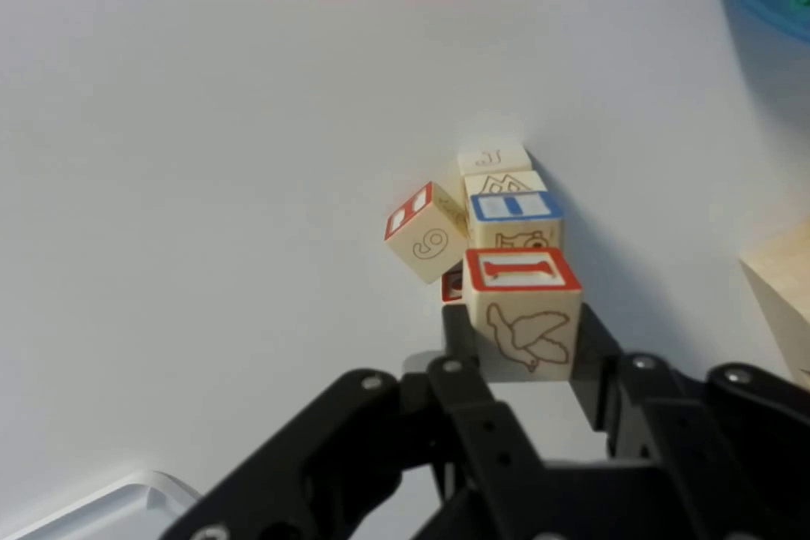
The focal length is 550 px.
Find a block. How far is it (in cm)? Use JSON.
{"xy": [522, 286], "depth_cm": 15.4}
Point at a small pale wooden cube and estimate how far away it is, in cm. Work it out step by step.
Pixel: (425, 233)
Edge pixels: (402, 261), (457, 205)
Apparent size = √((457 - 402)² + (261 - 205)²) = 78 px
Actual size ≈ 3.6 cm
Distance = focal length × actual size / apparent size = 550 × 3.6 / 78 = 25.4 cm
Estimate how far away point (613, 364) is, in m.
0.131
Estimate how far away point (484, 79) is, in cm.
23.8
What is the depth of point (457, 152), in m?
0.254
